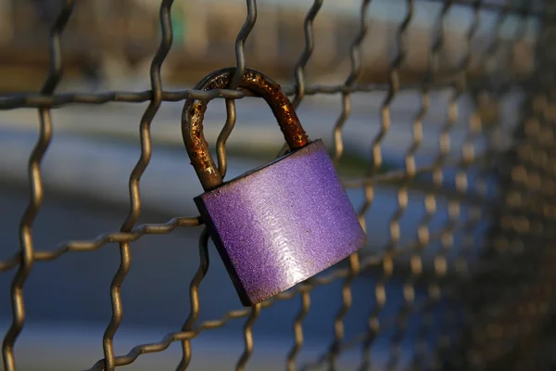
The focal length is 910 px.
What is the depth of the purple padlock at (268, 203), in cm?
22.2
